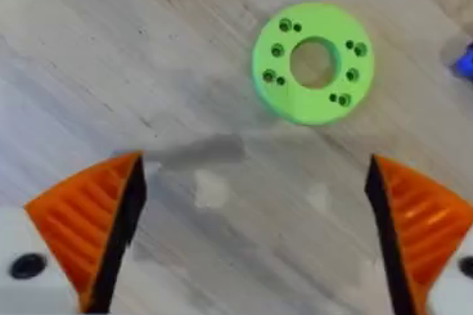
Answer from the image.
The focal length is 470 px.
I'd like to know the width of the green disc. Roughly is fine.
3 inches.
